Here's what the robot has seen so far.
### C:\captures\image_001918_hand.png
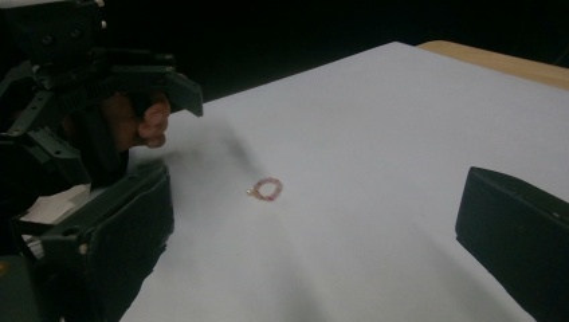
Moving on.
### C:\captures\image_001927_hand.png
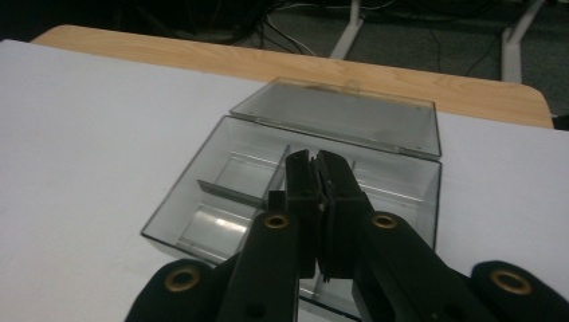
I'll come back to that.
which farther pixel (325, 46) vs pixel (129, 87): pixel (325, 46)
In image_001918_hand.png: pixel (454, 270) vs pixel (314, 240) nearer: pixel (454, 270)
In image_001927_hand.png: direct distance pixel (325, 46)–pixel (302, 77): 126.9 cm
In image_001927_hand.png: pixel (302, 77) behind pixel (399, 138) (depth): 12.2 cm
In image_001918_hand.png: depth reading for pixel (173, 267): 21.5 cm
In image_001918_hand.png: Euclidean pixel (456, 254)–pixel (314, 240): 9.3 cm
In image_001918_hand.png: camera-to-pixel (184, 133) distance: 36.8 cm
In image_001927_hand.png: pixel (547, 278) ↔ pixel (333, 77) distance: 29.7 cm
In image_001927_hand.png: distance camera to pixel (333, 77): 39.4 cm
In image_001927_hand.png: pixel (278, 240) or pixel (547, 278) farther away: pixel (547, 278)
